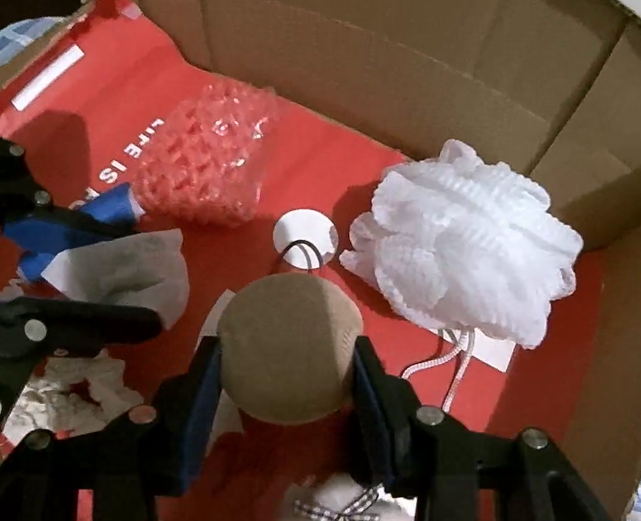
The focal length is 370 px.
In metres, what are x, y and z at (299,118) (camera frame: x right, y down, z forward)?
(-0.011, -0.086, 0.209)

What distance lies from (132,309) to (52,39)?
190mm

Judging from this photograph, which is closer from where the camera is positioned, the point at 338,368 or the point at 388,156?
the point at 338,368

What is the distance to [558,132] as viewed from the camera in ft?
0.439

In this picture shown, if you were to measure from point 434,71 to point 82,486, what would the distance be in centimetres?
19.6

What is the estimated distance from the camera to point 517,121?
144mm

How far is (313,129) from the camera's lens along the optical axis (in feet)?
0.676

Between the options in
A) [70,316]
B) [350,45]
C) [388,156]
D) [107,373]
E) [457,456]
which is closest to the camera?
[457,456]

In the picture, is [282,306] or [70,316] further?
[282,306]

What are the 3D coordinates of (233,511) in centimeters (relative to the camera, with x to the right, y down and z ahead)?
(-3.2, 10.2, 12.0)

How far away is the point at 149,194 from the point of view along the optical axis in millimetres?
134

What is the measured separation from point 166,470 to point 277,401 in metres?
0.046

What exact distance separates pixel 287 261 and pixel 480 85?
0.402 ft

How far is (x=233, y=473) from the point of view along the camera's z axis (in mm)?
127

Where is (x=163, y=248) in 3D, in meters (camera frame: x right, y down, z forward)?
(-0.060, -0.004, 0.131)

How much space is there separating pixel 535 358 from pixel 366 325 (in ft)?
0.298

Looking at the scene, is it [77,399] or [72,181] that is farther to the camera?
[72,181]

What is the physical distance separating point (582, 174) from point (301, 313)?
0.146 m

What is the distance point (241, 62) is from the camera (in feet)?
0.675

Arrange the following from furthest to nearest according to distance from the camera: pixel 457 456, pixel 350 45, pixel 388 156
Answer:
pixel 388 156 > pixel 350 45 > pixel 457 456

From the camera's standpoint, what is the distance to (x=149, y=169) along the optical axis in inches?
5.26

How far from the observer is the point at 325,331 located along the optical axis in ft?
0.379

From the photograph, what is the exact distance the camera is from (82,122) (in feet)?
0.601
